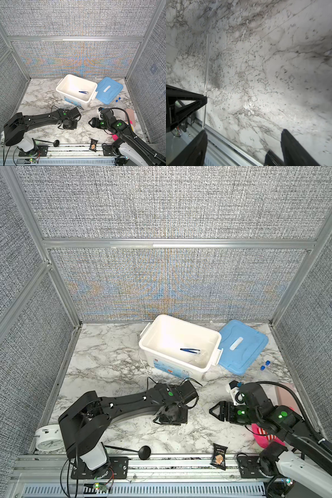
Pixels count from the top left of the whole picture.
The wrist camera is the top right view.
Measure the sideways offset of the stick seen at [207, 63] from the jaws. [inches] Just the number. Positive means left.
+3.6
Teleop check — nudging the hand 4 inches forward, would it still be short of the stick seen at [207, 63]? Answer yes or no.
Yes
